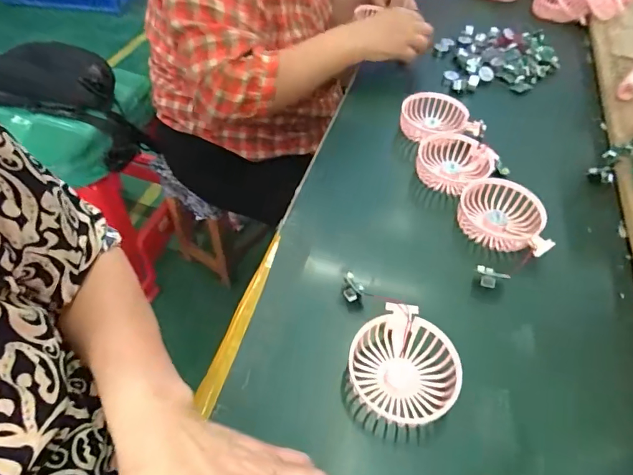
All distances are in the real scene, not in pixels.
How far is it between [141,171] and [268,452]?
1.22 metres

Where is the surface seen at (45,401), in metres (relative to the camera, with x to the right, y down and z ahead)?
(-0.173, 0.105, 0.272)

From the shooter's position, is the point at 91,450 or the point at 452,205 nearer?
the point at 91,450

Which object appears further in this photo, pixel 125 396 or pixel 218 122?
pixel 218 122

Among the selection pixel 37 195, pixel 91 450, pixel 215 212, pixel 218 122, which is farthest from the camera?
pixel 215 212

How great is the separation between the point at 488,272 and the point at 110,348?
344 mm

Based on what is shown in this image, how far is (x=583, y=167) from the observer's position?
0.55 metres

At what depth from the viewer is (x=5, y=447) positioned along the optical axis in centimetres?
24.8

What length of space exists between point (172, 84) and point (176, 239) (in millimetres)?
591

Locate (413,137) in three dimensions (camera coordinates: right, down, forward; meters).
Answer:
(0.132, -0.136, 0.580)

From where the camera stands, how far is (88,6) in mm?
2259

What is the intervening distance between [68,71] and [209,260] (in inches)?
22.58

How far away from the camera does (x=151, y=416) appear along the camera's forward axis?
27.8 cm

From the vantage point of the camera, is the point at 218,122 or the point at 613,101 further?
the point at 218,122

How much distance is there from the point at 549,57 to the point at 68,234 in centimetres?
74.6

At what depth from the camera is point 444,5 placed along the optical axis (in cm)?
91.5

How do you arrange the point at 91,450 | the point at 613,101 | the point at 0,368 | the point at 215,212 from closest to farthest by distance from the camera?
the point at 0,368 → the point at 91,450 → the point at 613,101 → the point at 215,212

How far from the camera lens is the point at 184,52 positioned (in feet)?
2.04

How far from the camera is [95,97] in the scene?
88.7 centimetres

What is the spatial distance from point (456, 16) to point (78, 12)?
217.4cm

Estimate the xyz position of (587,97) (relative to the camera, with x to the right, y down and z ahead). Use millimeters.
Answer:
(414, -214, 652)

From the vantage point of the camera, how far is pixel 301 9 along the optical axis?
0.74 meters

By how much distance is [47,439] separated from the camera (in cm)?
27.3
